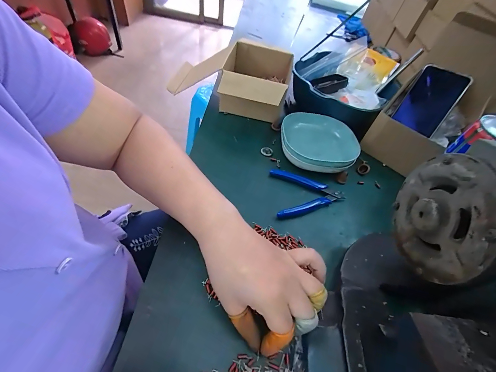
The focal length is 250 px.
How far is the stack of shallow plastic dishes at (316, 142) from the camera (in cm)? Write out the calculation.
Opposite edges: (281, 142), (359, 142)
True size parallel to the image plane ≈ 14.1 cm
Size in pixels = 359 − 281 = 78 px
Depth = focal length × true size / size in pixels = 250 × 14.1 / 78 = 45.2 cm
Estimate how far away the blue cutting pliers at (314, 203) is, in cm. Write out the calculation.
Opposite edges: (269, 172), (344, 198)
True size parallel to the image plane ≈ 12.4 cm
Size in pixels = √((344 − 269)² + (198 − 172)²) = 79 px
Depth = focal length × true size / size in pixels = 250 × 12.4 / 79 = 39.2 cm
